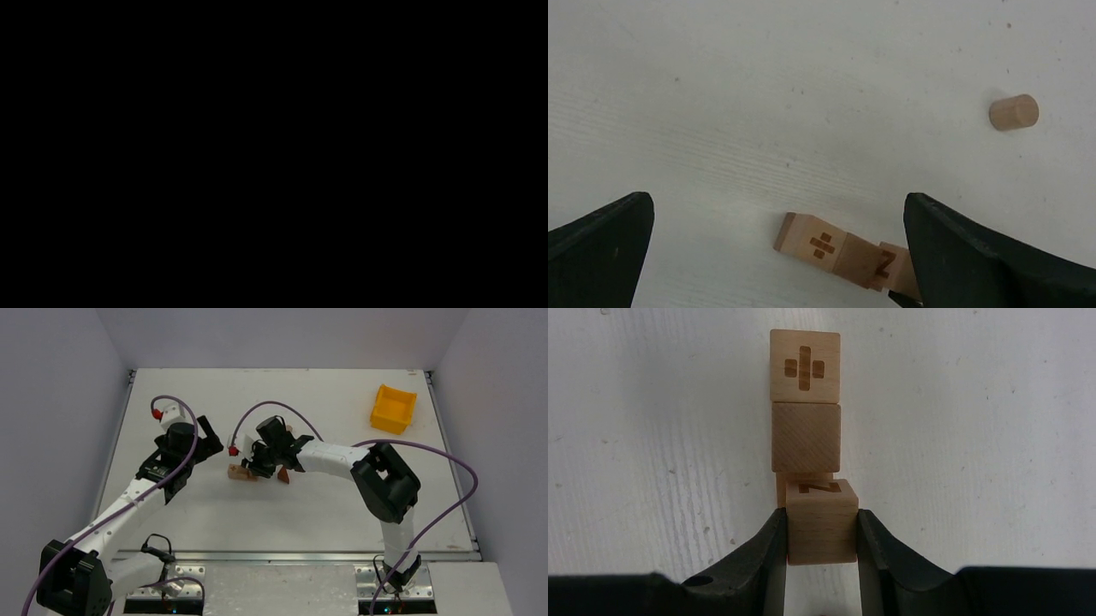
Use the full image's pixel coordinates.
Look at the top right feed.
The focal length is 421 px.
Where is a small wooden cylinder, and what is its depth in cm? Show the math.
Location: (1013, 111)
Endpoints: (1010, 97), (1017, 128)
Apparent span = √((1017 − 1010)² + (128 − 97)²) = 32 px
Real span ≈ 2.8 cm
Depth = focal length × real span / apparent span = 421 × 2.8 / 32 = 36.8 cm
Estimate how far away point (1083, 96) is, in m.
0.445
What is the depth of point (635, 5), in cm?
29.4
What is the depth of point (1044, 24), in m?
0.435
